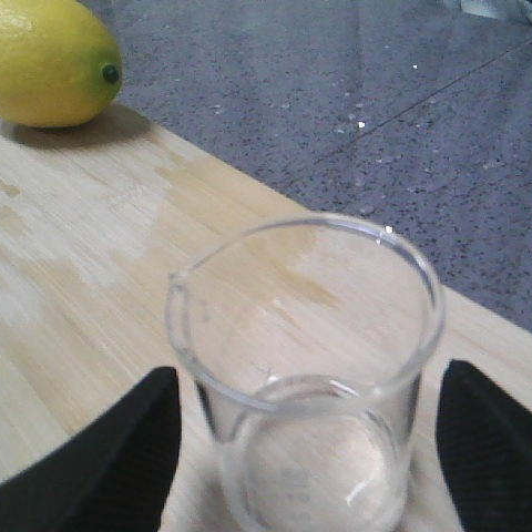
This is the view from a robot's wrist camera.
- the lemon left/right from fingers: Left 11 cm
